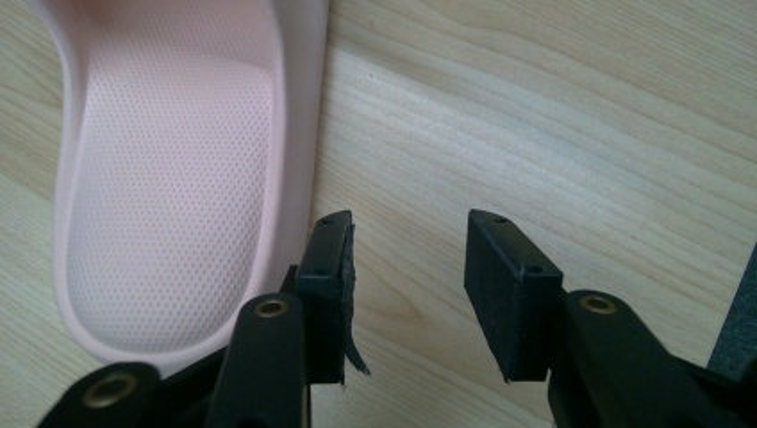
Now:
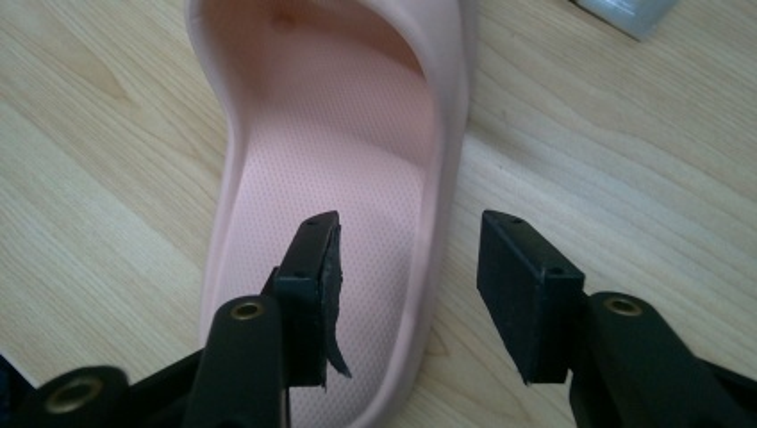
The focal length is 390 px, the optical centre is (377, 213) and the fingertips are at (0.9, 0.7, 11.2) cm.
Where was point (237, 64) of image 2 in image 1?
out of view
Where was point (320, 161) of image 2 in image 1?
[170, 81]
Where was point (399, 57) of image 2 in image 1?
out of view
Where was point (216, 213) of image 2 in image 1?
[60, 160]
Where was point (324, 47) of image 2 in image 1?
out of view
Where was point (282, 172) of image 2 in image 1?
[130, 99]
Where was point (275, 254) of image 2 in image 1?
[124, 195]
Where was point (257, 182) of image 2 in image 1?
[103, 114]
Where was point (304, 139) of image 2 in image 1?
[153, 63]
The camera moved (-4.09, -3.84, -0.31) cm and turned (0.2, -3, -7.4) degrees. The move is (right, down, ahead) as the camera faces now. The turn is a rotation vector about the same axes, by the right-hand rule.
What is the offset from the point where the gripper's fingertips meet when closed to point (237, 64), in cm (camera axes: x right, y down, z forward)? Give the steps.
In image 1: out of view, so can't triangulate
Depth ≈ 14.1 cm
Right of the camera = (x - centre x) · depth / focal length = (237 - 377) · 14.1 / 390 = -5.1 cm
Down from the camera = (y - centre y) · depth / focal length = (64 - 213) · 14.1 / 390 = -5.4 cm
Offset = (right, down, depth) - fingertips = (-5.1, -5.4, 14.1) - (0.9, 0.7, 11.2) = (-6.0, -6.1, 2.9) cm
If I closed now, would that point be between the fingertips? no
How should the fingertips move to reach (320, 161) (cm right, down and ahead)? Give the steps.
In image 1: (170, 81)
Lens distortion: small
With the camera's turn undone = (170, 81) rotated by (-0.2, 3, 7.4) degrees = (214, 62)
Shift in x = 214 - 320 = -106 px
Pixels from centre = 214 - 377 = -163 px
Depth = (focal length · move right - pixels from centre · move ahead) / shift = (390 · (-4.09) - (-163) · (-0.31)) / (-106) = (-1595.1 - 50.53) / (-106) = -1645.63 / (-106) = 15.5 cm
Right of the camera = (x - centre x) · depth / focal length = (320 - 377) · 15.5 / 390 = -2.3 cm
Down from the camera = (y - centre y) · depth / focal length = (161 - 213) · 15.5 / 390 = -2.1 cm
Offset = (right, down, depth) - fingertips = (-2.3, -2.1, 15.5) - (0.9, 0.7, 11.2) = (-3.2, -2.8, 4.3) cm
If I closed now, would that point be between the fingertips? no
